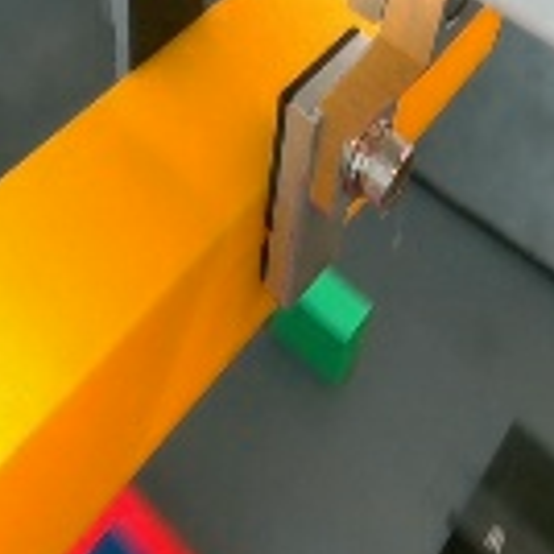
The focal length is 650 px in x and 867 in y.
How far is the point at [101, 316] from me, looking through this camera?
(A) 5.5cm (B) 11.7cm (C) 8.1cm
B
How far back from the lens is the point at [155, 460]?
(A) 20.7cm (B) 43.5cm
B
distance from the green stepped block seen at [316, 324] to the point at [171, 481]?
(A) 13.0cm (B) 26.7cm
A
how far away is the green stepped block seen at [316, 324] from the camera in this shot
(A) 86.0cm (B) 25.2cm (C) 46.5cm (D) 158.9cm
C
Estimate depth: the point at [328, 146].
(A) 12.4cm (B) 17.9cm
A
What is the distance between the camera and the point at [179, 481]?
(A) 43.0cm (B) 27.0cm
A
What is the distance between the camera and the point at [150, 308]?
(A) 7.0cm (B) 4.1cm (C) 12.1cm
C
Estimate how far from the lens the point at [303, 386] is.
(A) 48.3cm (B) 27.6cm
A
